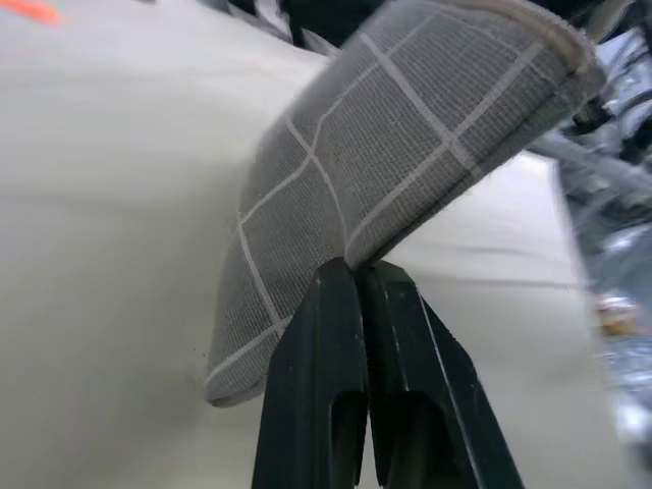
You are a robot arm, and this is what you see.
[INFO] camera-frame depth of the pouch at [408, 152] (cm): 8.6
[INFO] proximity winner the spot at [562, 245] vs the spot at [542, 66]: spot at [542, 66]
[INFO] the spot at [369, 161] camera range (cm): 9.6
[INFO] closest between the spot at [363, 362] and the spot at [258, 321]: spot at [363, 362]
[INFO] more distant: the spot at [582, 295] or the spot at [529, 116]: spot at [582, 295]
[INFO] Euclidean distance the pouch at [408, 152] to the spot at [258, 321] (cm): 6.0
